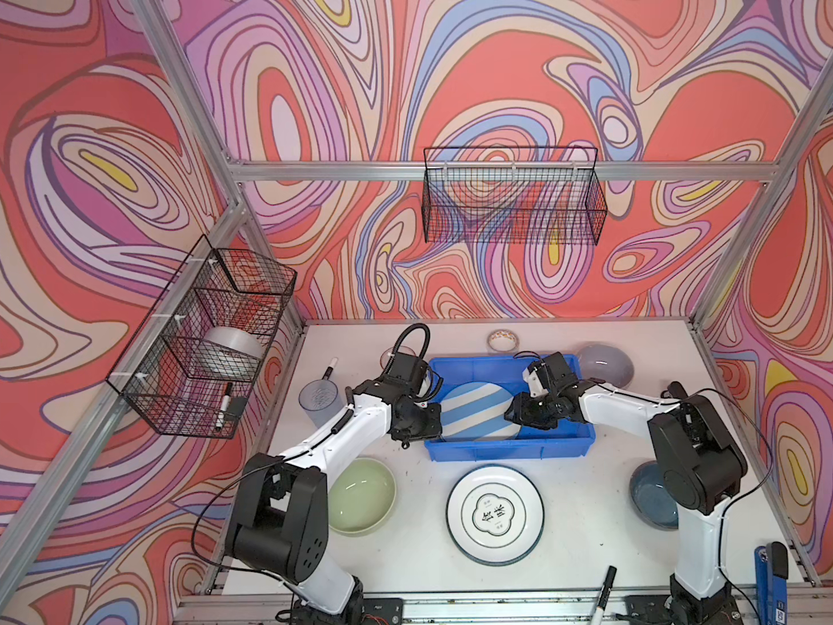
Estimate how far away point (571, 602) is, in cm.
78.1
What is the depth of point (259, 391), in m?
1.064
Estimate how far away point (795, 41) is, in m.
0.779
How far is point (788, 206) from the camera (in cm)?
93.8
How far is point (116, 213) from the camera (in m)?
0.653
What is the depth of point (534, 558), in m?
0.813
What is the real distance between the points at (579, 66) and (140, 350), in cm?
92.9
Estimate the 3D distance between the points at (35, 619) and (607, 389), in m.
0.839
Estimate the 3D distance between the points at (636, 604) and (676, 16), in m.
1.065
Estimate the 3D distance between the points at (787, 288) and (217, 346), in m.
1.140
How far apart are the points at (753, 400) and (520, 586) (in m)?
0.726
